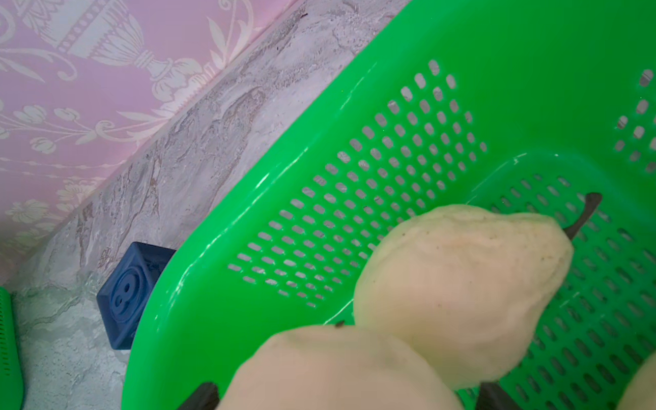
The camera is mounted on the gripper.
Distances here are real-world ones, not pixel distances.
Q: How far from the spot at (493, 53) is the spot at (188, 21)?
A: 32.1 cm.
Q: Find which of the spot at (493, 53) and the spot at (188, 21) lies farther from the camera.
A: The spot at (188, 21).
Q: What's the range from the camera to the spot at (179, 126)?
A: 38.7 cm.
Q: How far is the spot at (320, 310) beyond the spot at (643, 306) as seen from the camera?
A: 7.0 cm.
Q: Depth estimate for the spot at (633, 283), please.
A: 14.2 cm.
Q: Please report the distance between the lens and the spot at (576, 71).
A: 13.1 cm.
